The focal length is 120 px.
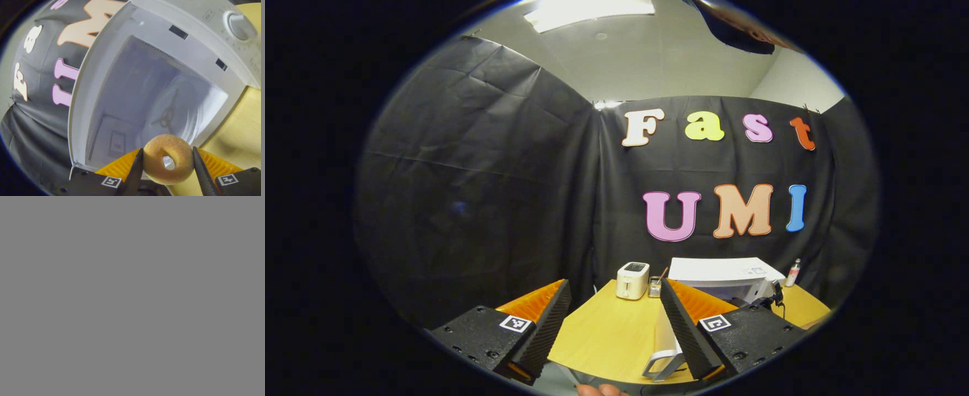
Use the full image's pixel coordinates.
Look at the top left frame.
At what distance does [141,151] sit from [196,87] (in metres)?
0.20

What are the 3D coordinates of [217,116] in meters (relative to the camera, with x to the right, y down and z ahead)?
(0.144, 0.035, 0.149)

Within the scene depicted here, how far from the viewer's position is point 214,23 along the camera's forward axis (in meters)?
0.07

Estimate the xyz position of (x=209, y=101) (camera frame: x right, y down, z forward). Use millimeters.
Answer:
(143, 6, 173)

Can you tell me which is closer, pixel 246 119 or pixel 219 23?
pixel 219 23

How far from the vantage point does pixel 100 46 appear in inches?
4.31

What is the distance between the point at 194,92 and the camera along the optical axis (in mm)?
224

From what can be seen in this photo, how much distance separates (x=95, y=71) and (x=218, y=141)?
24.1 centimetres

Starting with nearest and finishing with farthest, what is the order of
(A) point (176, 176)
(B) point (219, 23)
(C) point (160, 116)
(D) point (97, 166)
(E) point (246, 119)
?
1. (B) point (219, 23)
2. (A) point (176, 176)
3. (E) point (246, 119)
4. (D) point (97, 166)
5. (C) point (160, 116)

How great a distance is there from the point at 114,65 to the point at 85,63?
0.04 metres

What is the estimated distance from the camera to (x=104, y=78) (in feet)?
0.41

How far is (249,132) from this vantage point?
0.10 m

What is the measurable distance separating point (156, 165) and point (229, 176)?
0.262 feet

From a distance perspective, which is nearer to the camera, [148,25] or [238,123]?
[148,25]

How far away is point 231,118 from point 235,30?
7.06 inches

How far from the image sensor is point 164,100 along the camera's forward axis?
1.109 ft

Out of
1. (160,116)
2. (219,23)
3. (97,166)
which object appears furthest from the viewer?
(160,116)

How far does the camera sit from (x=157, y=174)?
9.7 centimetres

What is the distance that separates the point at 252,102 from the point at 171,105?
20.6 centimetres

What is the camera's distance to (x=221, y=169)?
0.06 metres

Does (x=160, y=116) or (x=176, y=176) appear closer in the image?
(x=176, y=176)

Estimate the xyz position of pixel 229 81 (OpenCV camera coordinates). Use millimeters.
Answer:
(141, -31, 120)

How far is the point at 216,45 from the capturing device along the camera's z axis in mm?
86
